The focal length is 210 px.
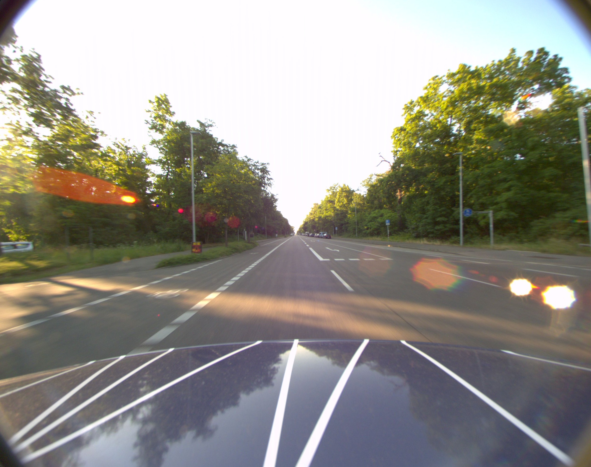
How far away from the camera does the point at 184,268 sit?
1193 centimetres

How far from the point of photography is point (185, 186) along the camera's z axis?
84.3ft

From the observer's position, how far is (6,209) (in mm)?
13853

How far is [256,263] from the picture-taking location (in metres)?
12.2

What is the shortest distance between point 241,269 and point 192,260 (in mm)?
4339

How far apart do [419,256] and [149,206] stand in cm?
3785

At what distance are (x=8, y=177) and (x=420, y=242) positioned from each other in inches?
1442

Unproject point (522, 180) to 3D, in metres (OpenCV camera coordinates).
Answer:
(18.25, -4.51, 16.81)

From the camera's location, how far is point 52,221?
21688mm

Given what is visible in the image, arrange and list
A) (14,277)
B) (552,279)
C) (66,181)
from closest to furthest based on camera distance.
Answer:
(552,279)
(14,277)
(66,181)

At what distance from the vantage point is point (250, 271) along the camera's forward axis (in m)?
9.65

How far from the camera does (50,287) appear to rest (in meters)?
8.11

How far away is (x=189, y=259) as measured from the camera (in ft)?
41.3

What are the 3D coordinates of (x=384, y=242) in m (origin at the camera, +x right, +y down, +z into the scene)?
(13.20, 1.00, 31.34)

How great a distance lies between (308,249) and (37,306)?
678 inches

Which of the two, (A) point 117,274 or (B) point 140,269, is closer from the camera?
(A) point 117,274

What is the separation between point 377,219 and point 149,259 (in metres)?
39.4

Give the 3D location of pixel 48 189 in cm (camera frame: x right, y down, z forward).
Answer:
(-2702, -504, 2264)

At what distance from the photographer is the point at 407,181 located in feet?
79.7

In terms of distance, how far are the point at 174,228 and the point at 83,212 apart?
7.74 metres

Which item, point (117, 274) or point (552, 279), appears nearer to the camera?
point (552, 279)

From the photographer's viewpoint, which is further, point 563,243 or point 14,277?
point 563,243

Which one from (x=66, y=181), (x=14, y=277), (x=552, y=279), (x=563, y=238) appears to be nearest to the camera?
(x=552, y=279)
